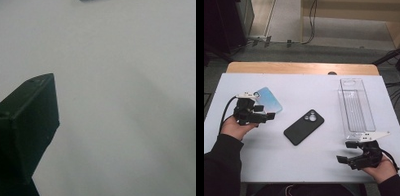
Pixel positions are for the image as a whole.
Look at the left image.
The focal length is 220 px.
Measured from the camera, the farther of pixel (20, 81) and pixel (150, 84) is pixel (20, 81).
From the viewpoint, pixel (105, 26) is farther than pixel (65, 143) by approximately 4 centimetres.
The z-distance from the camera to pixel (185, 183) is 11 centimetres.
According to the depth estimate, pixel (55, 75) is 19 centimetres from the camera.
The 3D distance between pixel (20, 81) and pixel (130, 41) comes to 11 centimetres.
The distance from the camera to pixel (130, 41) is 17 centimetres.
